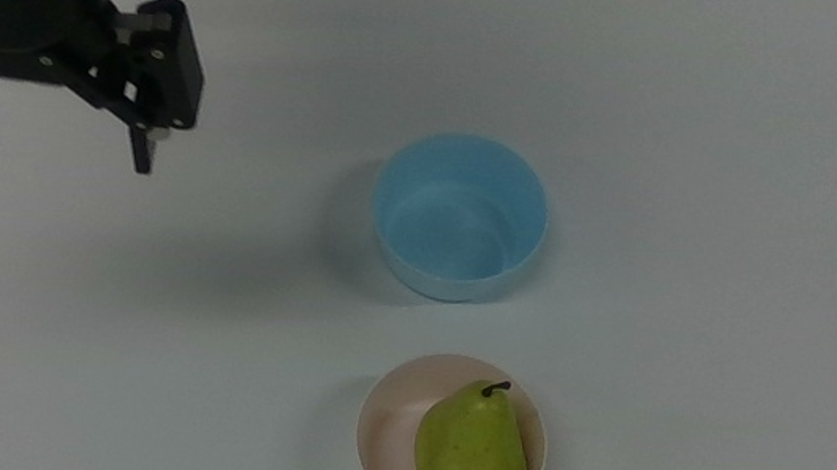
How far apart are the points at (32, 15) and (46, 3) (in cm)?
0.7
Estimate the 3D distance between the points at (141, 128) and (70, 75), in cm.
5.0
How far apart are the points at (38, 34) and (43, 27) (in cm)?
0.4
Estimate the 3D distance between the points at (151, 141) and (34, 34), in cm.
11.0
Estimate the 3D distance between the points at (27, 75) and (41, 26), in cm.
6.7
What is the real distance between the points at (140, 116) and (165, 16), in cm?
5.6
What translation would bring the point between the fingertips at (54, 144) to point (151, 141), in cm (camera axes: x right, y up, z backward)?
5.1, -0.4, 2.6
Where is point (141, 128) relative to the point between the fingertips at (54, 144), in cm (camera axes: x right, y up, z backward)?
4.9, -0.1, 4.3
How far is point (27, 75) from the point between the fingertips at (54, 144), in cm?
6.8
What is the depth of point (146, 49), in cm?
60.8
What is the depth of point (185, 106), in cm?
64.2
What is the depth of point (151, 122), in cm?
65.6
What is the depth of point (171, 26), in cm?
61.2
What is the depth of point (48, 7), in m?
0.568
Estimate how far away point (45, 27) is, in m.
0.577
